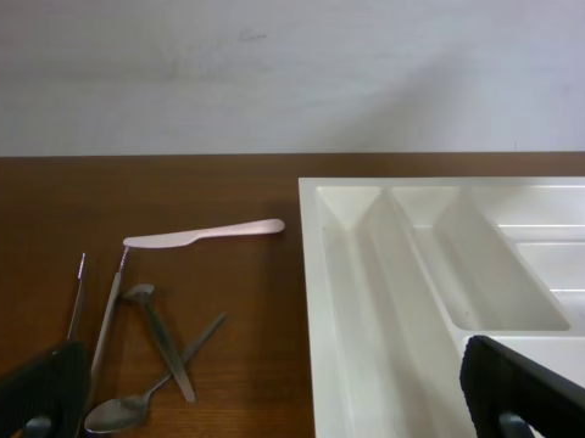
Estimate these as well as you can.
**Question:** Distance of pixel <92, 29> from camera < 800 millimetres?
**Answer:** yes

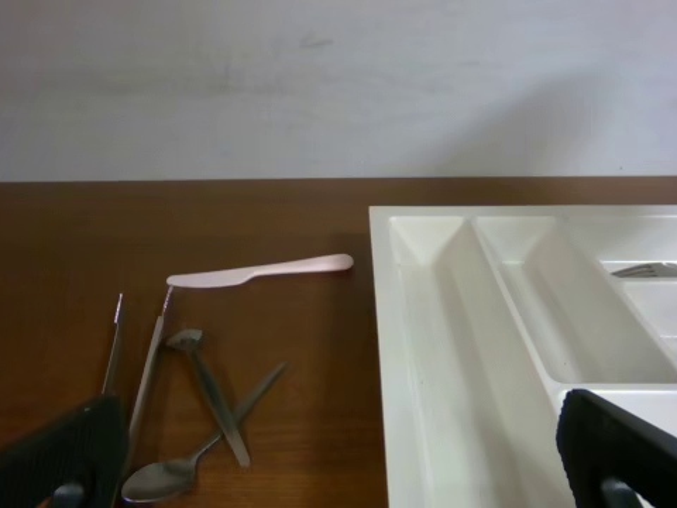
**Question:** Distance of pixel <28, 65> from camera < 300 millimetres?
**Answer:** no

